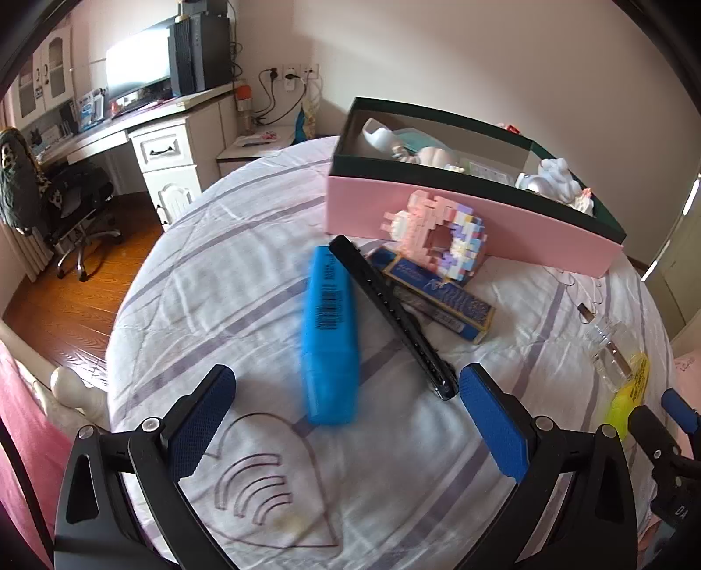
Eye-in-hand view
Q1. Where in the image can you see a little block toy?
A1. x=443, y=239

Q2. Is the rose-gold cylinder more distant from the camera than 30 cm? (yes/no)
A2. No rose-gold cylinder in view, so I can't say.

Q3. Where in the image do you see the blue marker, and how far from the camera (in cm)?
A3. x=331, y=338, 11 cm

